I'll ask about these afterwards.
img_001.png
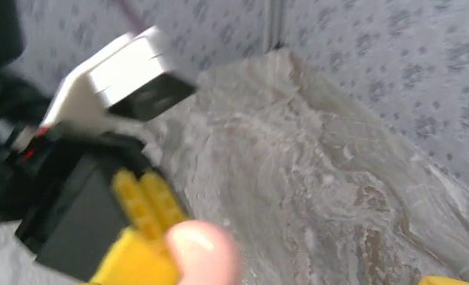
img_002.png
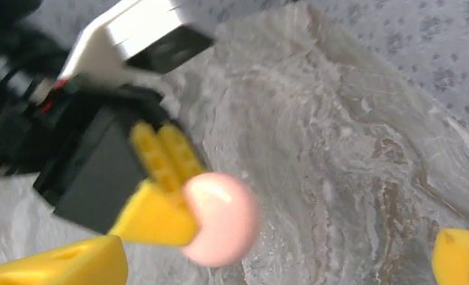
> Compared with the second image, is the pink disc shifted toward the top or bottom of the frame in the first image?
bottom
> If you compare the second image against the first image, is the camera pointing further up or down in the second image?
down
